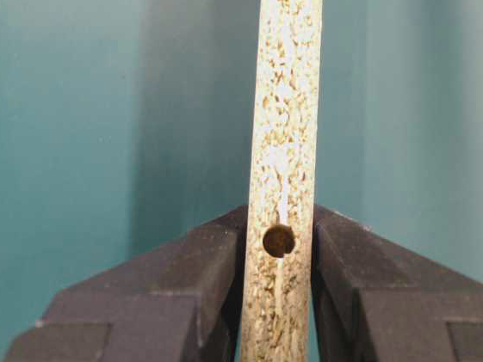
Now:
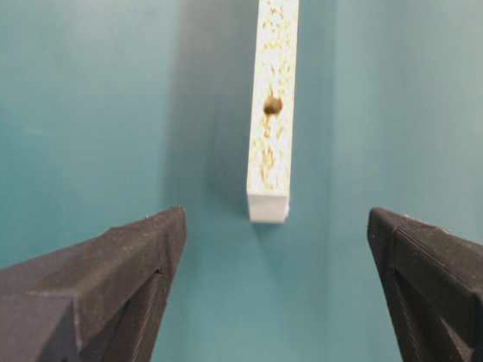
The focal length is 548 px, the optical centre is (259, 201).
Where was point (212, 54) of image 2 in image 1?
[191, 109]
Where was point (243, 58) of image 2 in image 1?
[236, 115]
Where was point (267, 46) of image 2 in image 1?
[270, 140]
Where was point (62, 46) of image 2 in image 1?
out of view
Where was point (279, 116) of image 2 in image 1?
[289, 259]
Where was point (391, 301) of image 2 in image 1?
on the gripper
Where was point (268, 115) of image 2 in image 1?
[271, 257]
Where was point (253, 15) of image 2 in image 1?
[250, 50]
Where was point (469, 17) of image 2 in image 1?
out of view
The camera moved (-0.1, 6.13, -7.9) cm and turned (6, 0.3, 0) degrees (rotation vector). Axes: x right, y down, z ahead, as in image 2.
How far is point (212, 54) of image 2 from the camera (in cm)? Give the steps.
Same point in image 1: (191, 109)
Lens distortion: small
Corrected for the turn = (191, 109) rotated by (-6, -0.3, 0) degrees = (189, 167)
Parallax in y = 167 - 54 = 113 px
Pixels from centre = 167 - 201 = -34 px
Depth = (focal length * move down - pixels from centre * move ahead) / parallax = (548 * 6.13 - (-34) * (-7.9)) / 113 = (3359.24 - 268.6) / 113 = 3090.64 / 113 = 27.4 cm
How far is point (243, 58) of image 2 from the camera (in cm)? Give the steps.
Same point in image 1: (236, 115)
Lens distortion: small
Corrected for the turn = (236, 115) rotated by (-6, -0.3, 0) degrees = (233, 173)
Parallax in y = 173 - 58 = 115 px
Pixels from centre = 173 - 201 = -28 px
Depth = (focal length * move down - pixels from centre * move ahead) / parallax = (548 * 6.13 - (-28) * (-7.9)) / 115 = (3359.24 - 221.2) / 115 = 3138.04 / 115 = 27.3 cm
